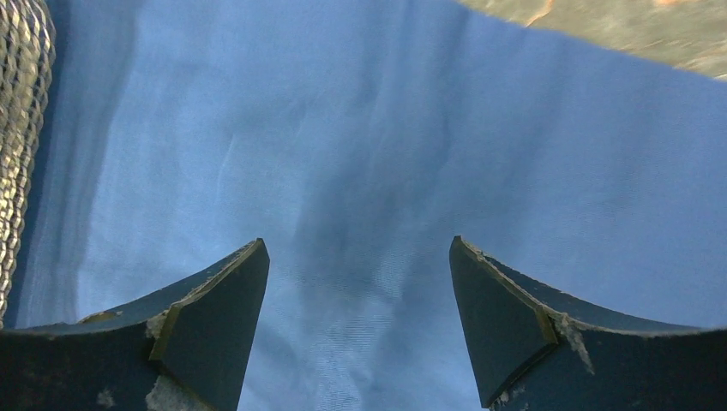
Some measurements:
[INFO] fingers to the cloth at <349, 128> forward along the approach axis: 58 millimetres
